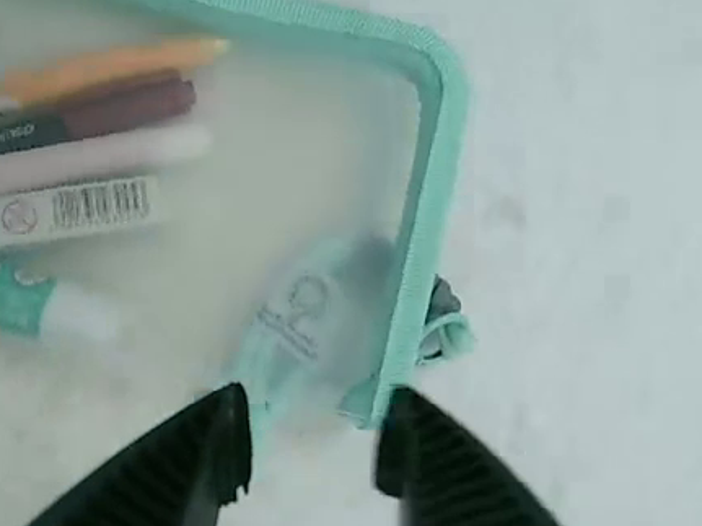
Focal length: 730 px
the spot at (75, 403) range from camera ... 8.9 in.
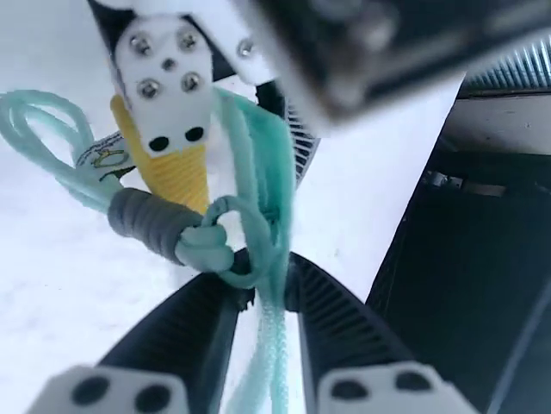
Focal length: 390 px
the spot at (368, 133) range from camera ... 17.1 in.
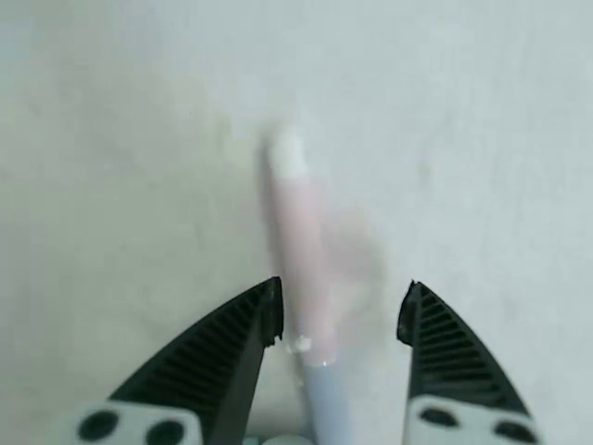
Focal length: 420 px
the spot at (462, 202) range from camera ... 5.8 in.
